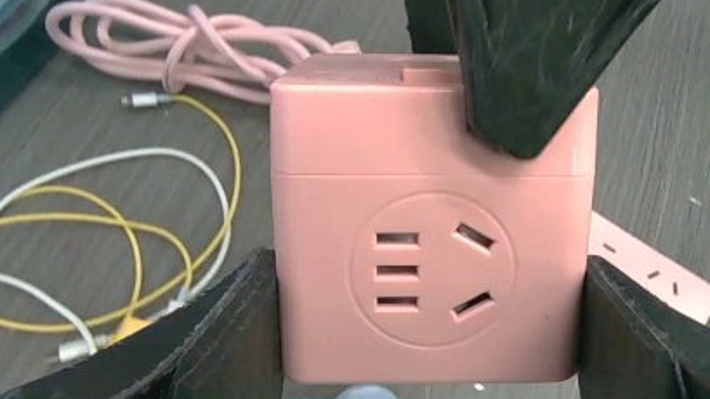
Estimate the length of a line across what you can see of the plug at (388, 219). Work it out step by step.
Actual span ≈ 5.7 cm
Edges: (275, 219), (589, 219)
Span in the image = 589 - 275 = 314 px
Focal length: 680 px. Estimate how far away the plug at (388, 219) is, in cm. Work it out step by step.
Distance = focal length × actual span / span in the image = 680 × 5.7 / 314 = 12.3 cm
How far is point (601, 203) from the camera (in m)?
0.43
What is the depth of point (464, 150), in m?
0.12
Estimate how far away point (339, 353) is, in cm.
12.8
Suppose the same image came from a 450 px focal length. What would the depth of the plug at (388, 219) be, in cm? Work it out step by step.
Distance = focal length × actual span / span in the image = 450 × 5.7 / 314 = 8.2 cm
